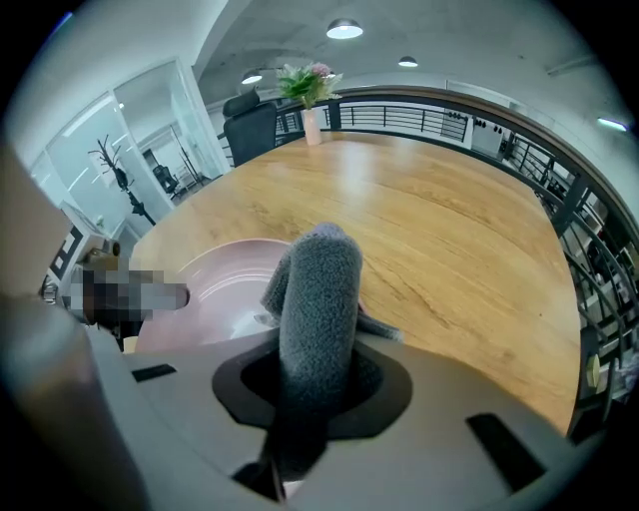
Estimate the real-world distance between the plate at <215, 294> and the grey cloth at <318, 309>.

Around 6.2in.

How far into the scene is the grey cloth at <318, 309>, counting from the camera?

Around 2.5in.

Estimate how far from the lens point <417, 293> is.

Around 5.0in.

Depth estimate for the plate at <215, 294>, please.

Around 6.2in.

